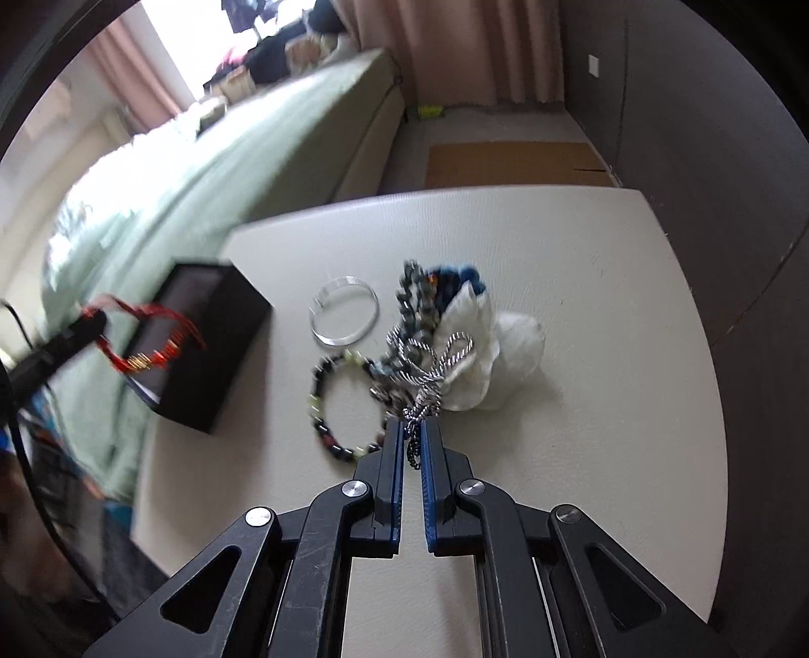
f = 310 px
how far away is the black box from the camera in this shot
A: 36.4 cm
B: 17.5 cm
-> B: 17.5 cm
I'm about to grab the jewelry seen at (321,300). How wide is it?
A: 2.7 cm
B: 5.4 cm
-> B: 5.4 cm
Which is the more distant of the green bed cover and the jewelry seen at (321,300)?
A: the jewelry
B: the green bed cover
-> B: the green bed cover
